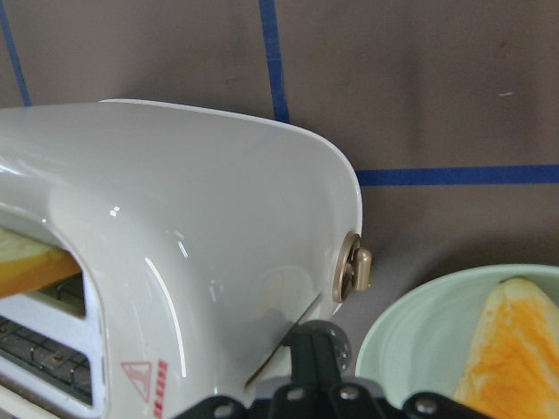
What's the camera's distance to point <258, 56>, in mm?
257 mm.
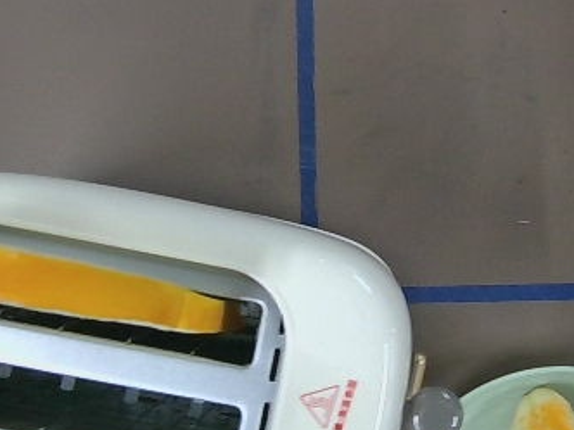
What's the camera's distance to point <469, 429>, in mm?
462 mm.
